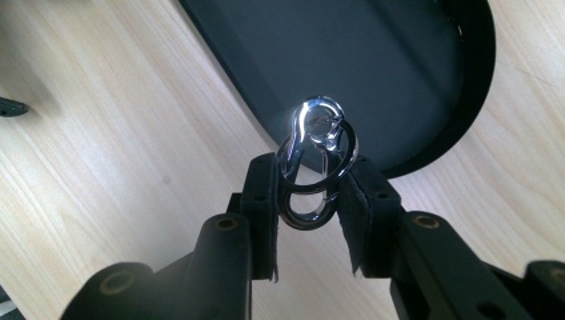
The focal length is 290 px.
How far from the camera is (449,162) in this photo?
21.0cm

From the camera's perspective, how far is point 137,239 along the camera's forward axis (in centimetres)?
21.3

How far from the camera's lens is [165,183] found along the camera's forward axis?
8.29 inches

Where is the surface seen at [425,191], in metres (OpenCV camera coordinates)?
(0.106, 0.022, 0.211)

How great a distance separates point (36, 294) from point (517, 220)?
36.4 cm

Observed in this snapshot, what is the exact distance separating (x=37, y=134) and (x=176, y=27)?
12.8 cm

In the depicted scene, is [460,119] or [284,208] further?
[460,119]

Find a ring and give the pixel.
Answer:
(313, 156)

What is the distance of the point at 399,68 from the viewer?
0.666 feet

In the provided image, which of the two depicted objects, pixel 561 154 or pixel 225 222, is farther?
pixel 561 154

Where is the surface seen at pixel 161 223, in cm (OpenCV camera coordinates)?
(-8.8, 4.6, 21.2)

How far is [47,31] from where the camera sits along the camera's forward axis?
0.674 feet

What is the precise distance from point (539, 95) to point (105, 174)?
320 mm

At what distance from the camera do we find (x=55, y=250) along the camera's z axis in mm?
215

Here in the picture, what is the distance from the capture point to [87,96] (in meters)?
0.208

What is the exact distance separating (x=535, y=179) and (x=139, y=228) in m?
0.293

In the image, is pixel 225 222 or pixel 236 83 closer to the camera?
pixel 225 222

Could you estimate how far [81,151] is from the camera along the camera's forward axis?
0.210m
